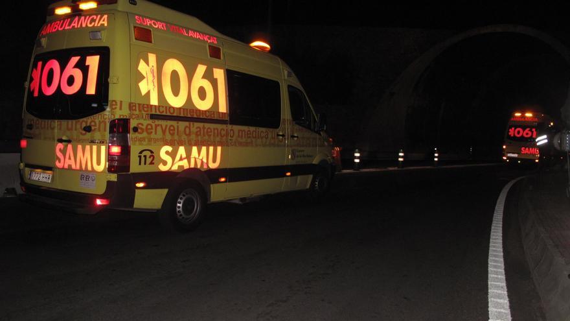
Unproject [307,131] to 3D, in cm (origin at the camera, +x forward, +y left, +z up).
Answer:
(943, -44, 58)

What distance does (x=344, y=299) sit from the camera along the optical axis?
418 centimetres

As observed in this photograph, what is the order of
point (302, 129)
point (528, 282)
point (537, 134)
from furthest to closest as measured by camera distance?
point (537, 134) → point (302, 129) → point (528, 282)

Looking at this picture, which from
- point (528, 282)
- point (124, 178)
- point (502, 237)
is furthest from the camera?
point (502, 237)

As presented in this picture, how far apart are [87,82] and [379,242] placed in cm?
431

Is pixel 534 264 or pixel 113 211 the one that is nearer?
pixel 534 264

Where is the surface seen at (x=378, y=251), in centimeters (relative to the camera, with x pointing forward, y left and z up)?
(595, -118, -115)

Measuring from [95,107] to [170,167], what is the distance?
3.90ft

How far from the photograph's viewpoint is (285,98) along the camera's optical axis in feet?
28.6

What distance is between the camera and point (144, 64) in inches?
231

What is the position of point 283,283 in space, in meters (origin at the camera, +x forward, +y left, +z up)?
(4.59, 0.02, -1.18)

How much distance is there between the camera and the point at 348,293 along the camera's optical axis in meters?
4.34

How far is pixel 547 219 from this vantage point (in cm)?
698

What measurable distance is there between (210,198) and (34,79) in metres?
2.91

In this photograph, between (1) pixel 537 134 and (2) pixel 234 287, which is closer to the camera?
(2) pixel 234 287

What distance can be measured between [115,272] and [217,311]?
1504mm

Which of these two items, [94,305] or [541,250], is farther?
[541,250]

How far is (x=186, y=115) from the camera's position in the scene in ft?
21.0

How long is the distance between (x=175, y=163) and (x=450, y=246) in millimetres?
3847

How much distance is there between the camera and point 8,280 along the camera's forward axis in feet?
14.3

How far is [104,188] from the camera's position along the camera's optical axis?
568 centimetres

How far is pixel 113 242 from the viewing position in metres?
5.98

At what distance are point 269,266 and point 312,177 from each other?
4.85 metres
